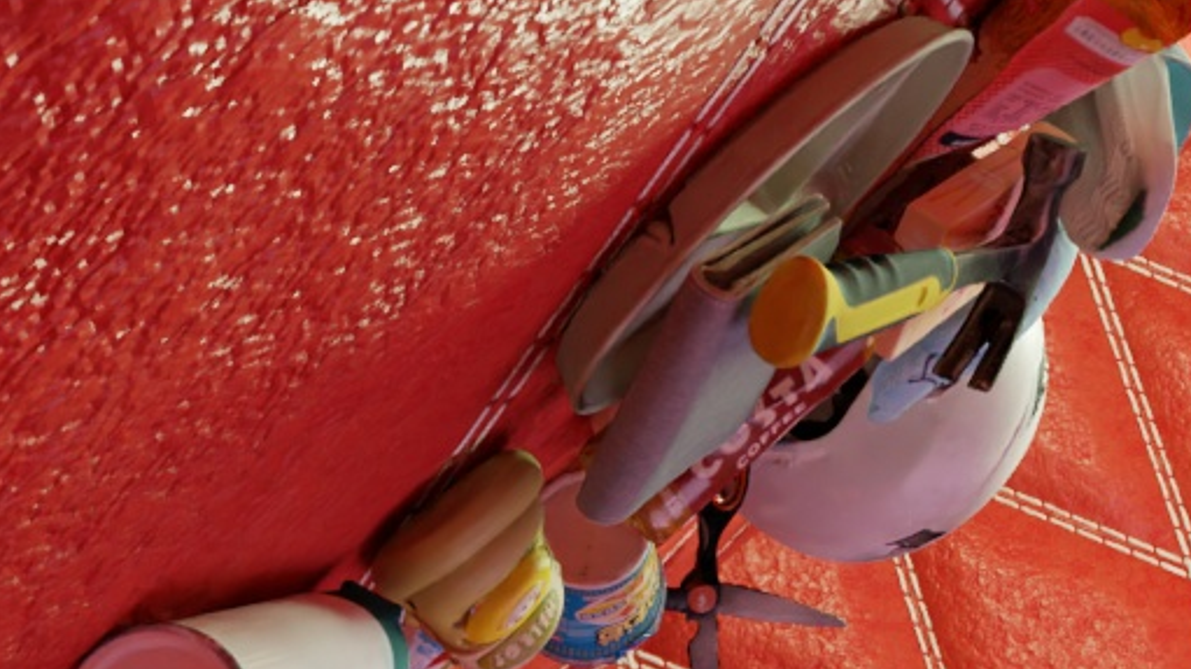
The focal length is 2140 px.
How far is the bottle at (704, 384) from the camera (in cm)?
97.7
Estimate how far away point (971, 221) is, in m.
1.084
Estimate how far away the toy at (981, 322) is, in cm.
121.9
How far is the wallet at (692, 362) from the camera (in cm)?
86.5
